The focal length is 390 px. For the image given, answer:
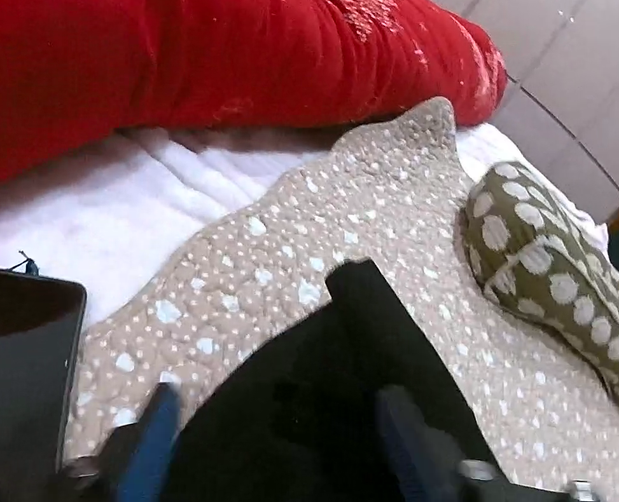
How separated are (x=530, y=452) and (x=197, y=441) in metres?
0.285

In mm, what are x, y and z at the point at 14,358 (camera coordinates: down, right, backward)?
(44, -130, -132)

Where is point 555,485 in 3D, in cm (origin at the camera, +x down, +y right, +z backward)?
(20.0, 23.0, -25.5)

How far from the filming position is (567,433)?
12.42 inches

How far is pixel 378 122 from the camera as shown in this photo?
1.596ft

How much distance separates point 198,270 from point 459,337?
22.9 cm

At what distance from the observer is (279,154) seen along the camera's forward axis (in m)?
0.387

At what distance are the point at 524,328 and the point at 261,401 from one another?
35.6 cm

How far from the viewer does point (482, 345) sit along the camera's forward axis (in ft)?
1.093

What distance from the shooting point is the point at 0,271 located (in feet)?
0.512

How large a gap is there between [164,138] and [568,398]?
1.612 feet

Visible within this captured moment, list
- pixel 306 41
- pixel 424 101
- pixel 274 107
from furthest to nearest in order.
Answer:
pixel 424 101, pixel 274 107, pixel 306 41

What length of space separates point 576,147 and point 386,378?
214.5 cm

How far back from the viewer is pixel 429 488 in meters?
0.068

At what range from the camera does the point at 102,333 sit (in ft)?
0.567

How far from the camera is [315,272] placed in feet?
0.901

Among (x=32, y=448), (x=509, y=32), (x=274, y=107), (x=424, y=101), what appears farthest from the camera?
(x=509, y=32)

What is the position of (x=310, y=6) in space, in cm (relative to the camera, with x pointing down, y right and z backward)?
(-21.0, 0.5, -28.8)

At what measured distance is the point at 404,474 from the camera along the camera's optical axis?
8.0cm

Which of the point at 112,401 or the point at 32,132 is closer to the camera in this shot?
the point at 112,401

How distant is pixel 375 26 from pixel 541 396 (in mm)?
417
